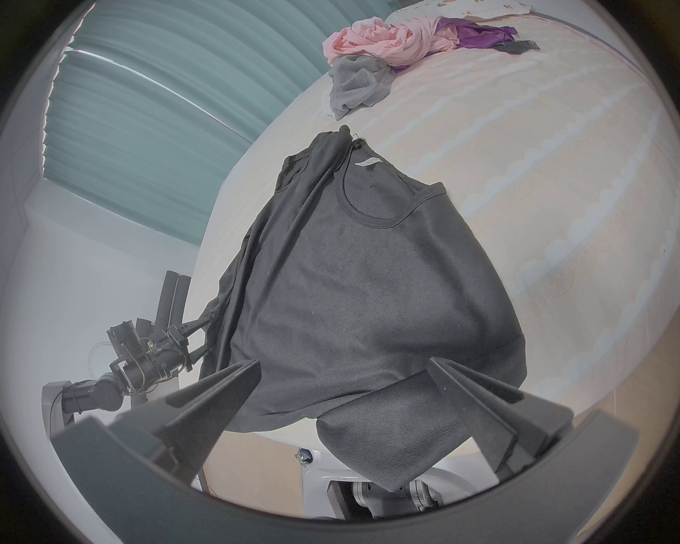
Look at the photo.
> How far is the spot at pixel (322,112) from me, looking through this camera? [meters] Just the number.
0.416
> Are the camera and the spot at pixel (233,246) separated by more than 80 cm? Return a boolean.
false
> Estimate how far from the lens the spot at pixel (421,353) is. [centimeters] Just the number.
12.1
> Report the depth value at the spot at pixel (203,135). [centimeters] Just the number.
105.5
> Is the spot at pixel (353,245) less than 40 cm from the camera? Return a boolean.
true
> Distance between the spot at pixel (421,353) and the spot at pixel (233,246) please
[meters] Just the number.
0.506
